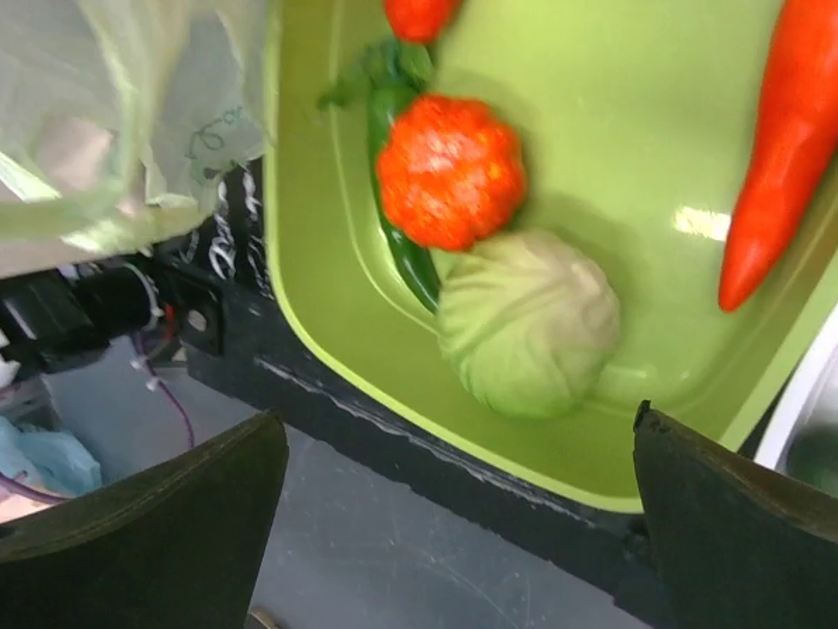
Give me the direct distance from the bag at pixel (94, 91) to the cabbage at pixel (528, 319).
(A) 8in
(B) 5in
(A) 8in
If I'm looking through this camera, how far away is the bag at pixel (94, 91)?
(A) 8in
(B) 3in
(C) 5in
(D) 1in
(A) 8in
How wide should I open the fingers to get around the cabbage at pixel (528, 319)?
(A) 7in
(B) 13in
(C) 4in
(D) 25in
(C) 4in
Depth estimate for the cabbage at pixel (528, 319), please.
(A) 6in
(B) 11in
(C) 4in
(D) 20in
(B) 11in
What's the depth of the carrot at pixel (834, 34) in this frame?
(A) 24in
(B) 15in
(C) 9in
(C) 9in
